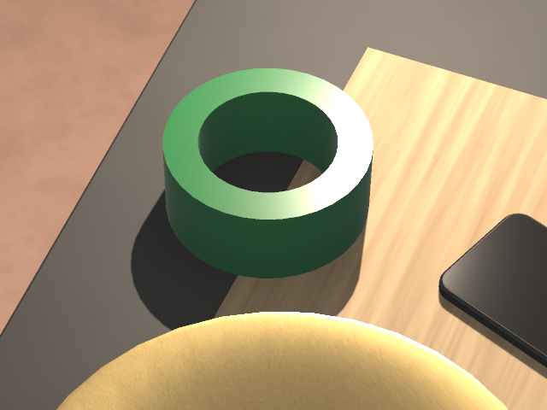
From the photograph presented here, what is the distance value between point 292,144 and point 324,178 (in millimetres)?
76

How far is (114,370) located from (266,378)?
3.02 inches

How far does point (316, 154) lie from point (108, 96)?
105.2 cm

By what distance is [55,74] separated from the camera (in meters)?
2.073

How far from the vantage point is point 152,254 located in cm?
98.7

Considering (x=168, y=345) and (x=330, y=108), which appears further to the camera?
(x=330, y=108)

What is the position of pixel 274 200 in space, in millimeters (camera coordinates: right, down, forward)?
(1, -2, 949)

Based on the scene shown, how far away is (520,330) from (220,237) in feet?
0.542

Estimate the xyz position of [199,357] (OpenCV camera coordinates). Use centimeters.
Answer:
(-3.8, 7.8, 92.3)

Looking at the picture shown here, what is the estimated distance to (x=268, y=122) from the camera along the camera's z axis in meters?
1.021

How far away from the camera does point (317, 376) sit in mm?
919

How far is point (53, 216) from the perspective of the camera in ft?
6.322

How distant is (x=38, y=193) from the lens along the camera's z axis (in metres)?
1.949

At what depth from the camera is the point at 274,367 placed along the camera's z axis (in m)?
0.922

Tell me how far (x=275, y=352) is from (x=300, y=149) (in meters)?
0.150

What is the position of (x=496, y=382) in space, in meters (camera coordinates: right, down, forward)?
(0.115, 0.091, 0.930)

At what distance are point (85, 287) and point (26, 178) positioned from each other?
101.0cm

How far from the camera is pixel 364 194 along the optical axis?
3.201ft

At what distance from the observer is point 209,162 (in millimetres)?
1018

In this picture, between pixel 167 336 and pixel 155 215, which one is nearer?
pixel 167 336

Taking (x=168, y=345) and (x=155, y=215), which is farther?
(x=155, y=215)
